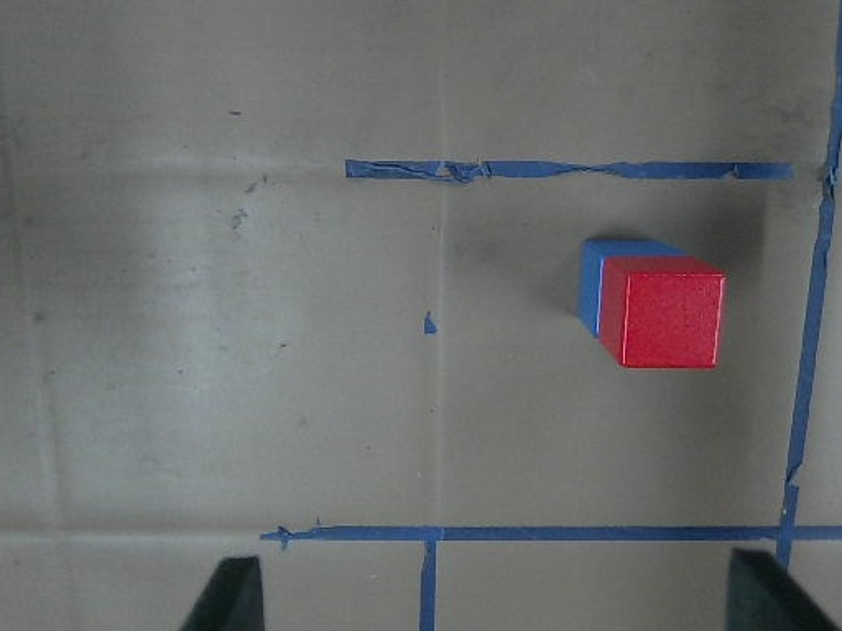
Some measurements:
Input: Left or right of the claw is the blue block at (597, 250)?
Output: Right
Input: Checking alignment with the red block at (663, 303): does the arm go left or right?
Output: Right
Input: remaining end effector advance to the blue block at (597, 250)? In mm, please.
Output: Around 283 millimetres
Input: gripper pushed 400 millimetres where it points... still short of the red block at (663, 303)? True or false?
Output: False
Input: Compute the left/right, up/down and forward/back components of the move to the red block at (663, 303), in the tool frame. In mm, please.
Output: Right by 98 millimetres, up by 31 millimetres, forward by 216 millimetres
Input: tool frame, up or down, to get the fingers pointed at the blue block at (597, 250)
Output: Up
